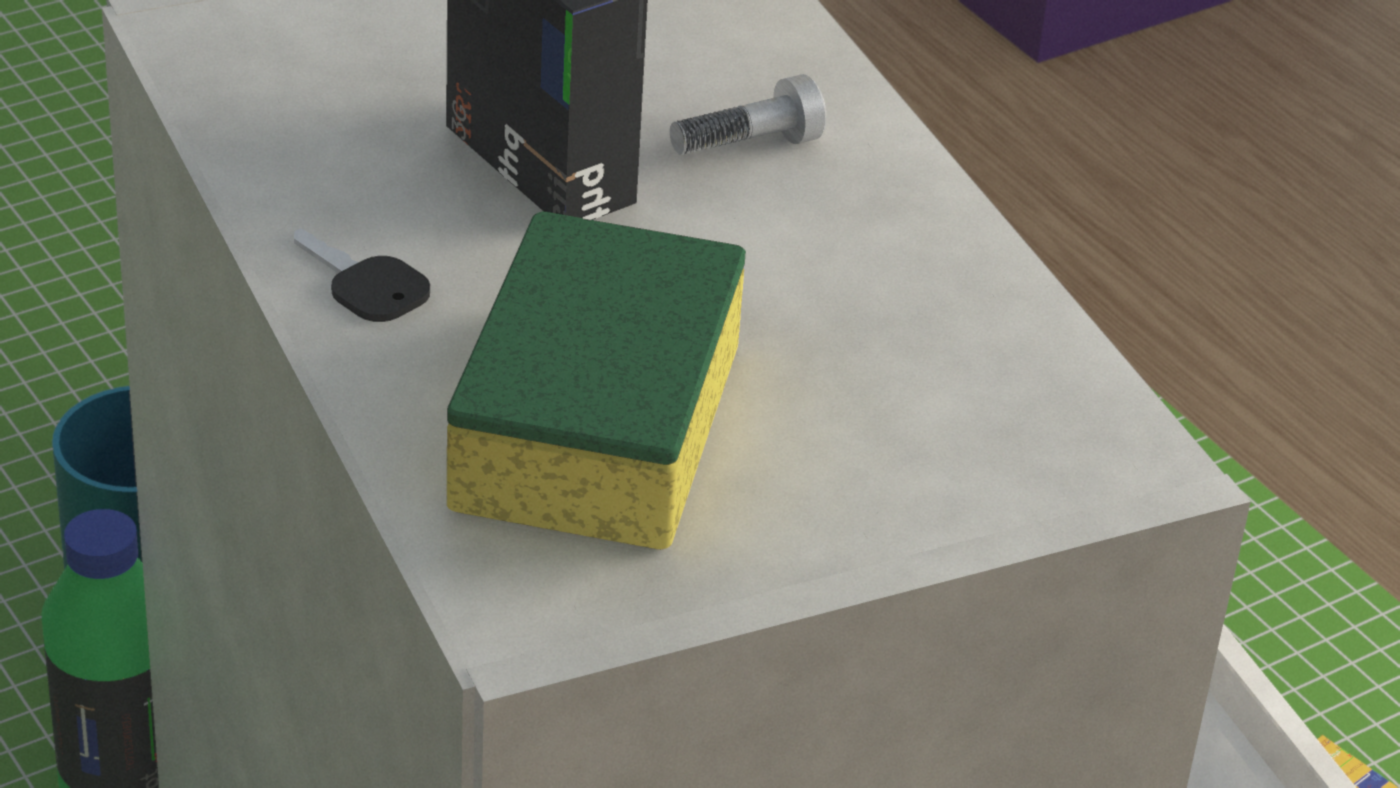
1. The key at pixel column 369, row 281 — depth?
approximately 97.6 cm
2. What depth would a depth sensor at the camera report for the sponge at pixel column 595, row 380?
approximately 88.6 cm
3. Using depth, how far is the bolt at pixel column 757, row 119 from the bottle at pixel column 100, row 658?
approximately 43.6 cm
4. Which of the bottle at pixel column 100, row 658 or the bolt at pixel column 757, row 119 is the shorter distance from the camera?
the bolt
